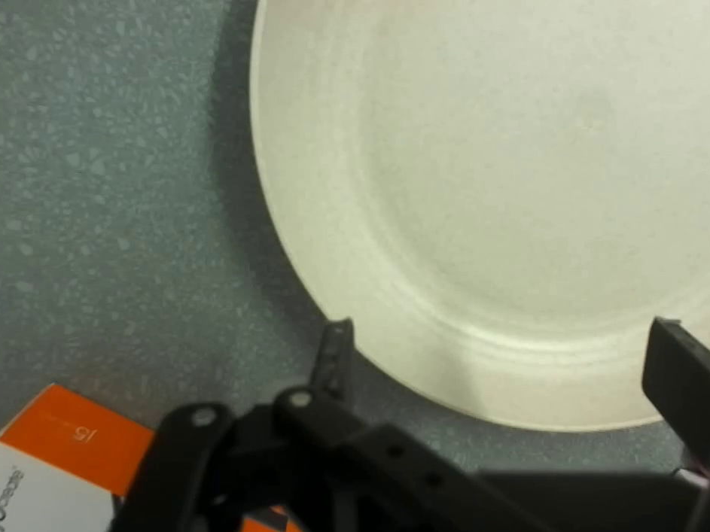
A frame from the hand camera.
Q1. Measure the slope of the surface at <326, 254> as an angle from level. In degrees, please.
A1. 52 degrees.

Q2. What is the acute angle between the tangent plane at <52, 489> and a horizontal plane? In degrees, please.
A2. 2 degrees.

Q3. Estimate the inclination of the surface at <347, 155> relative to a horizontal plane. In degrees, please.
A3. 19 degrees.

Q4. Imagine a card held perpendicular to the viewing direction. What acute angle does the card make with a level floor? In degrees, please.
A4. 18 degrees.

